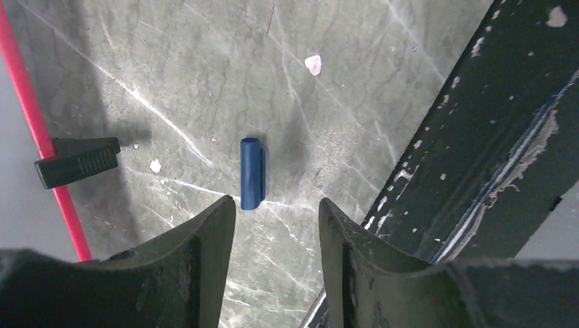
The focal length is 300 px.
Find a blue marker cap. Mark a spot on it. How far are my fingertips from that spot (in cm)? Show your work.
Where the fingertips would meet: at (276, 200), depth ≈ 14.9 cm
Blue marker cap: at (252, 150), depth ≈ 16.2 cm
Forward = object depth - fingertip depth = 16.2 - 14.9 = 1.3 cm
Right of the fingertips ≈ -1.4 cm
Down from the fingertips ≈ -2.6 cm
Distance = sqrt(forward^2 + right^2 + down^2) = sqrt(1.3^2 + (-1.4)^2 + (-2.6)^2) = 3.2 cm
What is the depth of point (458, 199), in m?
0.191
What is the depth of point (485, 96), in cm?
16.6
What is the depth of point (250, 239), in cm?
19.4
